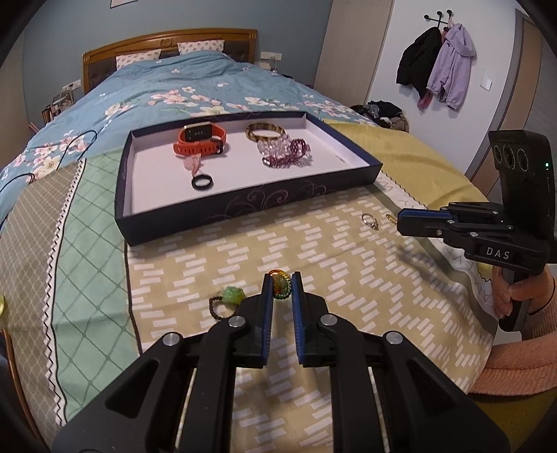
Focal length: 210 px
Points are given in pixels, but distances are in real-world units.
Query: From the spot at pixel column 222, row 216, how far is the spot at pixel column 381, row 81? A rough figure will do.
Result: 211 cm
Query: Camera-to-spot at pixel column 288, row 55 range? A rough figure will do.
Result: 191 cm
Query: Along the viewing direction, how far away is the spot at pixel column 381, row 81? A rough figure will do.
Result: 150 cm
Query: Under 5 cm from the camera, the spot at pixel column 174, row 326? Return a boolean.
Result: false
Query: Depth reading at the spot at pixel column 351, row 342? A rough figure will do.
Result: 6 cm
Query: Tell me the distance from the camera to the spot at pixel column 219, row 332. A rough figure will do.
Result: 7 cm
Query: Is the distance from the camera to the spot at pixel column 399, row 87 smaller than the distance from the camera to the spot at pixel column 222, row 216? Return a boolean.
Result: false
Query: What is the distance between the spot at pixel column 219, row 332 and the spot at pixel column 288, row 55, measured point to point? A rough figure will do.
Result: 271 cm
